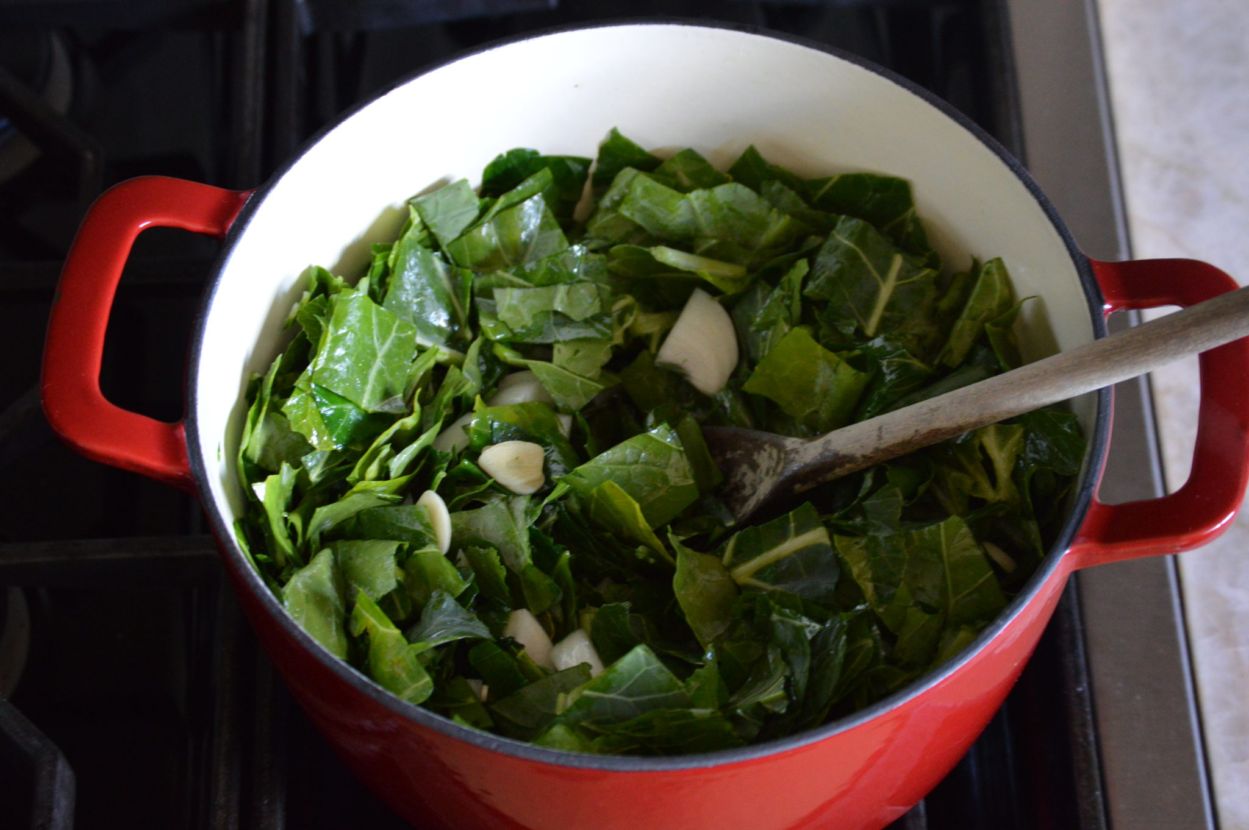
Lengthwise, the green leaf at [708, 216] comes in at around 6.0 cm.
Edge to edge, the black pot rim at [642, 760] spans 22.0 cm.
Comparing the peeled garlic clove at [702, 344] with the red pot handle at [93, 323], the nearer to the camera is the red pot handle.
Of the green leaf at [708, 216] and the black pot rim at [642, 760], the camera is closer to the black pot rim.
